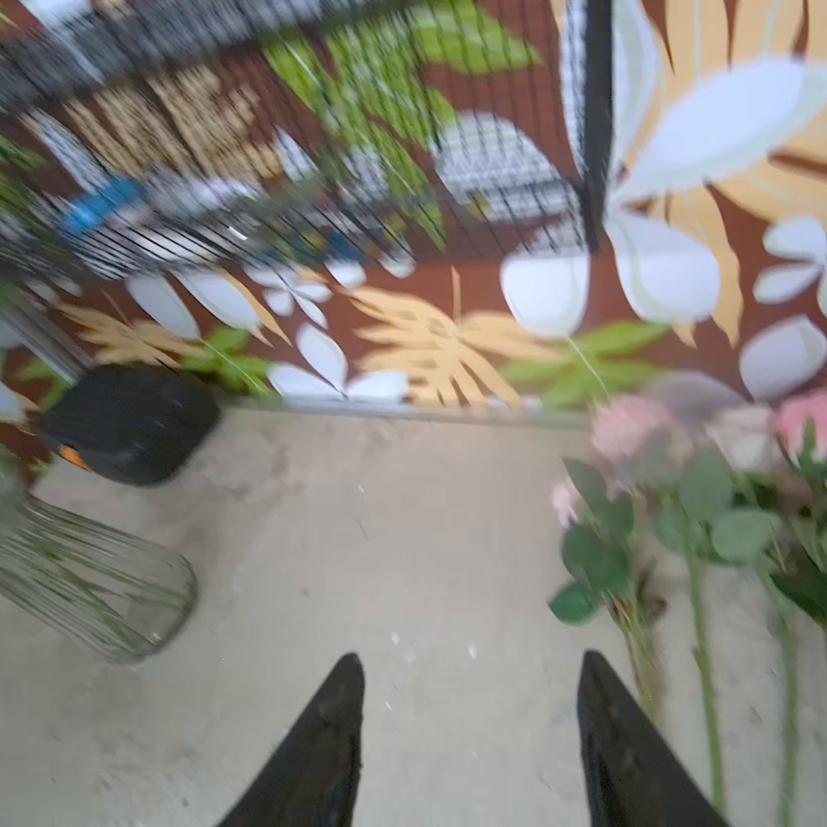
- If the pink rose at pixel x=631, y=417 were slid right in the camera's view with the gripper held still, would the two get closer?
= no
- Hooking the pink rose at pixel x=631, y=417 and towing it leftward across the picture would take it which way, away from the centre or toward the centre?
= toward the centre
